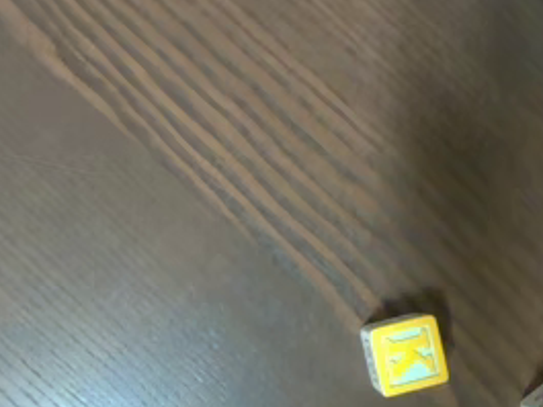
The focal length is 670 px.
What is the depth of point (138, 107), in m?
0.31
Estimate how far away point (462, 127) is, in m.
0.33
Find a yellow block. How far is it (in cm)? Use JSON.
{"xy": [404, 342], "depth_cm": 29.0}
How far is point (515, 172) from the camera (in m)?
0.33
